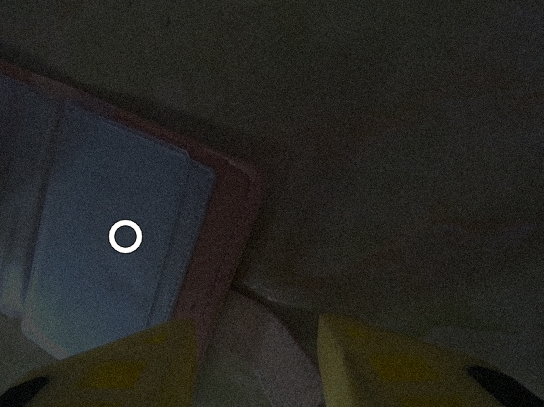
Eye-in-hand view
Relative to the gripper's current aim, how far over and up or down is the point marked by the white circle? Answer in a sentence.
The end effector points straight at the point marked by the white circle after shifting 4.4 cm to the left and 0.6 cm up.
